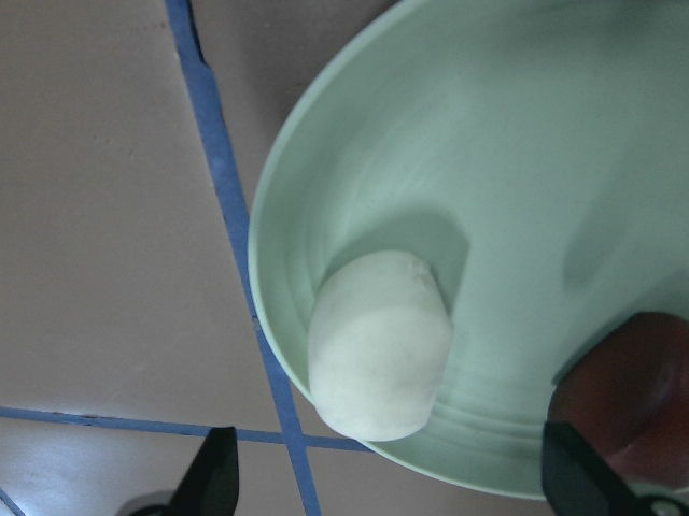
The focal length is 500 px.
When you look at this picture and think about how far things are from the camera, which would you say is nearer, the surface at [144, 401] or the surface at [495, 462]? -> It's the surface at [495, 462].
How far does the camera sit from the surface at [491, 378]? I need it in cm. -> Depth: 19.8 cm.
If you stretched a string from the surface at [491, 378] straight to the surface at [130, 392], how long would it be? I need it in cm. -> Close to 17.9 cm.
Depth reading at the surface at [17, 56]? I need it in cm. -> Roughly 15.6 cm.
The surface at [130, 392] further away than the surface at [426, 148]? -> Yes
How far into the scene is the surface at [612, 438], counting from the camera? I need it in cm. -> The depth is 15.7 cm.
